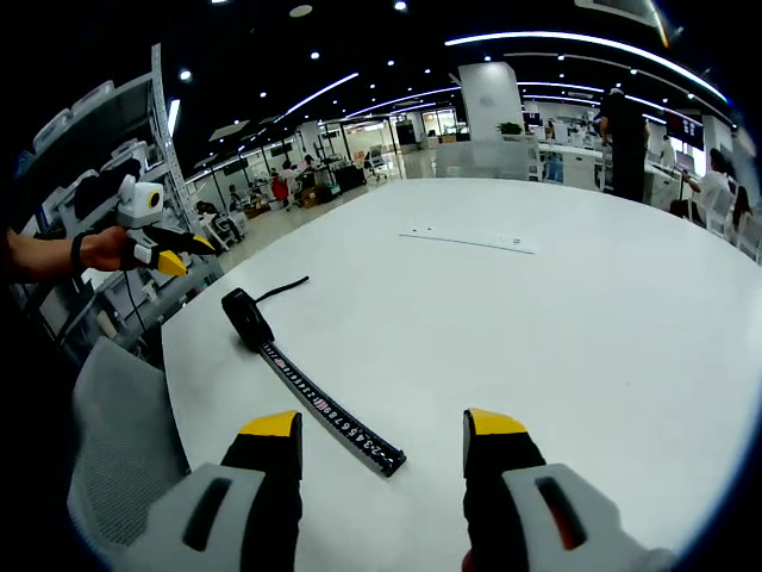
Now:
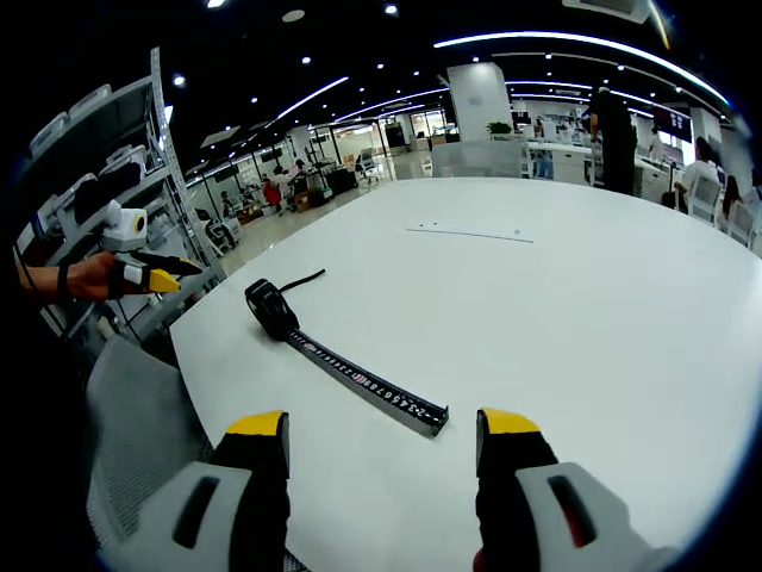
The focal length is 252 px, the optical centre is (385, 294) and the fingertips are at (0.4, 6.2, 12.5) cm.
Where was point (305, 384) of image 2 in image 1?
[273, 401]
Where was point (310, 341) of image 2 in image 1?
[281, 356]
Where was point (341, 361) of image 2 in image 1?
[306, 382]
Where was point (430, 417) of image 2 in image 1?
[385, 456]
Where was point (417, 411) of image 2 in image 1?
[372, 449]
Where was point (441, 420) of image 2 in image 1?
[396, 461]
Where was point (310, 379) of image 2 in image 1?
[278, 397]
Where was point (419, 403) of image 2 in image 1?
[375, 440]
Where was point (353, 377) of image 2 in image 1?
[314, 401]
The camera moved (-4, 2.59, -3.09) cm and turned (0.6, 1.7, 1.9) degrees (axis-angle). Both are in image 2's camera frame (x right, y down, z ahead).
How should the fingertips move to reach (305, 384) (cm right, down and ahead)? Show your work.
Match in image 1: (273, 401)
Lens distortion: too large to triangulate
Depth ≈ 28.1 cm
Right of the camera ≈ -9.7 cm
Down from the camera ≈ 10.9 cm
From the fingertips = (right, down, depth) − fingertips = (-9.7, 10.9, 28.1) − (0.4, 6.2, 12.5) = (-10.1, 4.7, 15.6) cm
Would the fingertips close on that exact spot? no
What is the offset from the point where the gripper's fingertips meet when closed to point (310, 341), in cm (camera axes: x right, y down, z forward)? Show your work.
Match in image 1: (281, 356)
Lens distortion: too large to triangulate
Depth ≈ 33.4 cm
Right of the camera ≈ -10.4 cm
Down from the camera ≈ 6.5 cm
From the fingertips = (right, down, depth) − fingertips = (-10.4, 6.5, 33.4) − (0.4, 6.2, 12.5) = (-10.8, 0.3, 20.9) cm
Would the fingertips close on that exact spot? no
